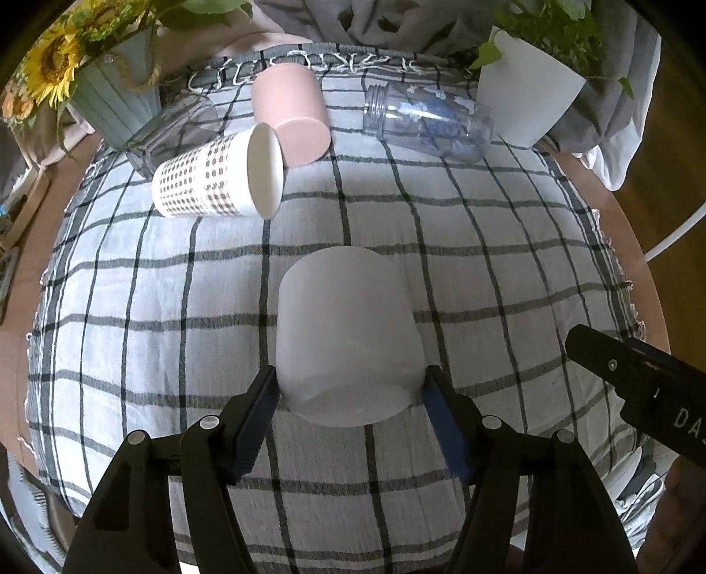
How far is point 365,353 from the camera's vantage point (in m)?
0.095

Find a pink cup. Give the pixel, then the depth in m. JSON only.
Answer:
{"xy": [294, 115], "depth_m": 0.174}

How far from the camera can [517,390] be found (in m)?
0.161

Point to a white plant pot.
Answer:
(530, 88)

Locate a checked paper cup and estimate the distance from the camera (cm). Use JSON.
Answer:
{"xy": [212, 181], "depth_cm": 14.6}

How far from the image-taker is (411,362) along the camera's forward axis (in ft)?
0.330

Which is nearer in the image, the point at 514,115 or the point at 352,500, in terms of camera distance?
the point at 352,500

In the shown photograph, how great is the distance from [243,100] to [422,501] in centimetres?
46.4

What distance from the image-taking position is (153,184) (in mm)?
154

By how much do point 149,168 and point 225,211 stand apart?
0.131 metres

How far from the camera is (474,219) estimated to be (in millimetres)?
215

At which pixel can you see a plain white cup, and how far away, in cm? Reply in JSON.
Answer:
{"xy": [349, 331], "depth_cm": 9.9}

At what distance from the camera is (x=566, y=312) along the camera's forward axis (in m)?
0.188

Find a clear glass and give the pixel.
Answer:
(172, 133)

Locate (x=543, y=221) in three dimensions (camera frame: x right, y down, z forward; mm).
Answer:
(206, -84, 226)

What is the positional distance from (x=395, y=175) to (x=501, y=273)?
12.7 centimetres

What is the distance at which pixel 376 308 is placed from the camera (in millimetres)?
107

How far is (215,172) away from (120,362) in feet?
0.510

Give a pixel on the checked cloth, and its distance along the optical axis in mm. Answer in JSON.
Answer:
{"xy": [486, 247], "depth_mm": 205}

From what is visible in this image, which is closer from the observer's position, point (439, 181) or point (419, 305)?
point (419, 305)

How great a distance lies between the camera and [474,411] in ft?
0.257

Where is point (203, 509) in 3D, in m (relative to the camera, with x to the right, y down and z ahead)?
(-0.032, 0.046, 0.039)

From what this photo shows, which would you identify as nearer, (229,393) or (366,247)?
(229,393)
